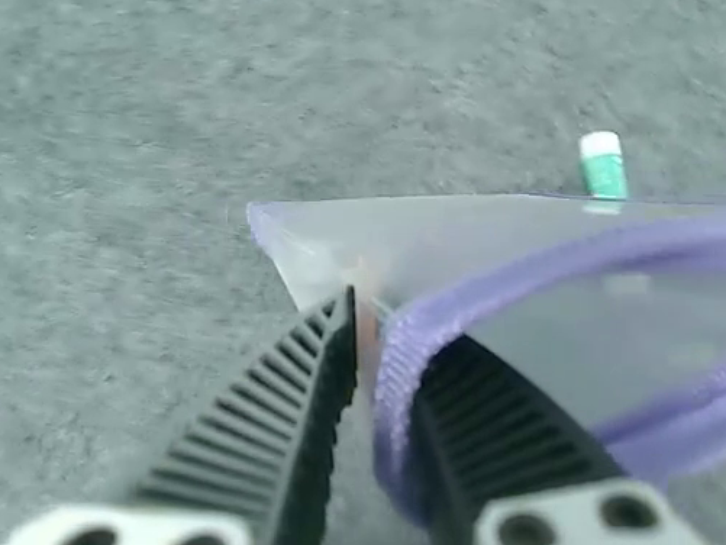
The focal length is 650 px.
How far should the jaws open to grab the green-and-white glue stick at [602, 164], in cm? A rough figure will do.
About 2cm across.
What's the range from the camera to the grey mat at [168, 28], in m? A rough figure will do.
I'd say 0.34m.
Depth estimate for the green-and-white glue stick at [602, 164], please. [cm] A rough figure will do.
Maybe 33cm.
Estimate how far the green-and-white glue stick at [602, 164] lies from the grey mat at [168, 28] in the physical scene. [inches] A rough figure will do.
Just about 9in.
